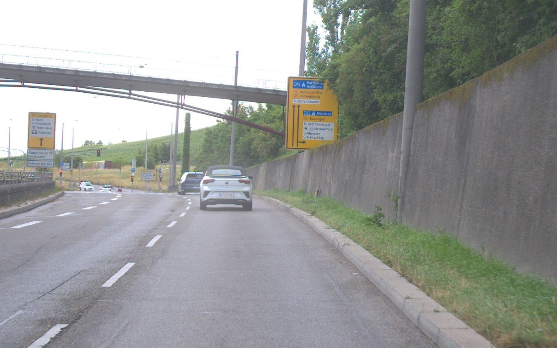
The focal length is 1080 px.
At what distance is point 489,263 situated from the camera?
1277 centimetres

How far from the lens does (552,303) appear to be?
31.2 ft

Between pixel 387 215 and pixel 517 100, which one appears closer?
pixel 517 100

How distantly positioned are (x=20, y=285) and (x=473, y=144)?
7.08m

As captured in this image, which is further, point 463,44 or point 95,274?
point 463,44

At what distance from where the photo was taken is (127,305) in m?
11.4

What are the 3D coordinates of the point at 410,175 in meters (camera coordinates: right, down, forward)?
(2.65, 0.04, 21.72)

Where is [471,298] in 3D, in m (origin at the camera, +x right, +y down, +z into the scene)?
(1.83, 1.17, 10.22)

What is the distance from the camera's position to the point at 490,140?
15.3 meters

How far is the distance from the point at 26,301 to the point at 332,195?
2570 centimetres

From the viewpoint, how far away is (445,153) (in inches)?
730

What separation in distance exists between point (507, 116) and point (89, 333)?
279 inches

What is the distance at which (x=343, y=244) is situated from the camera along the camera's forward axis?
777 inches

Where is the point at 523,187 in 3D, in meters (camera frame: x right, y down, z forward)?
(2.92, 0.16, 12.86)

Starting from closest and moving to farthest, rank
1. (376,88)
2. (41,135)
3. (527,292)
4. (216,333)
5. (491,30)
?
(216,333)
(527,292)
(491,30)
(376,88)
(41,135)

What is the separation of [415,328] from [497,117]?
5.80 m

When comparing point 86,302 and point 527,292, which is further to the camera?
point 86,302

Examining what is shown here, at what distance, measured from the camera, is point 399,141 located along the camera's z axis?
24.8m

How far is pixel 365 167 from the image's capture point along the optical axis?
30743 millimetres

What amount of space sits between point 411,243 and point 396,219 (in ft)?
22.9

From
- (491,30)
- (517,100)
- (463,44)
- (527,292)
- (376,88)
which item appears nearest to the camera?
(527,292)

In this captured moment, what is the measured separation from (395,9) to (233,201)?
8209 mm

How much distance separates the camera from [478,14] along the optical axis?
2236cm
